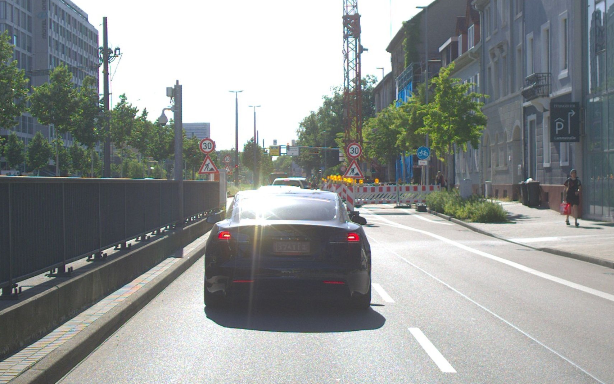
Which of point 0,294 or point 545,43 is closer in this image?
point 0,294

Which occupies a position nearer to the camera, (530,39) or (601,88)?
(601,88)

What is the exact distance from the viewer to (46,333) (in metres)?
10.4

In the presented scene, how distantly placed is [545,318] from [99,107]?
4689 cm

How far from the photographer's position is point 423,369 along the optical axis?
33.7 feet

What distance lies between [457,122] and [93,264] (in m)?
42.1

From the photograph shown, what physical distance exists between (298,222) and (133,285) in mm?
3129

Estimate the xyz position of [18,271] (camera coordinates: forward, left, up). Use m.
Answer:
(10.21, 2.39, -0.65)

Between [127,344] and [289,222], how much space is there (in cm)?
296

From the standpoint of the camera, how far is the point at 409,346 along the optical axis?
11.6 meters

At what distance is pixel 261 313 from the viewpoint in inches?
563

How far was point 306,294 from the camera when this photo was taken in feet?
44.4

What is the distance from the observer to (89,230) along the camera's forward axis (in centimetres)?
1379

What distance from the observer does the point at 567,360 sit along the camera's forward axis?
10990mm

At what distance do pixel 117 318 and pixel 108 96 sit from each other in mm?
48339

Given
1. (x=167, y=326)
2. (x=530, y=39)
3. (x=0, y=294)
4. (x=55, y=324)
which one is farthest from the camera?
(x=530, y=39)

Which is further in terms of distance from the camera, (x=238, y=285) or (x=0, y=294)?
(x=238, y=285)

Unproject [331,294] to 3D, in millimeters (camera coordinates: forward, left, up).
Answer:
(13547, -269, -1117)

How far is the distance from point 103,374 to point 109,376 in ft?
0.26

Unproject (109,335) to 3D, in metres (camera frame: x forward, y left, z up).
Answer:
(11.24, 1.80, -1.30)

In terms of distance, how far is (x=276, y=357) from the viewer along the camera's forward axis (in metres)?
10.8

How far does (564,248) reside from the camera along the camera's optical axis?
98.9 ft

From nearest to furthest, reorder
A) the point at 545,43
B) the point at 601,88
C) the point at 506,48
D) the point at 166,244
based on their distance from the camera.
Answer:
the point at 166,244
the point at 601,88
the point at 545,43
the point at 506,48
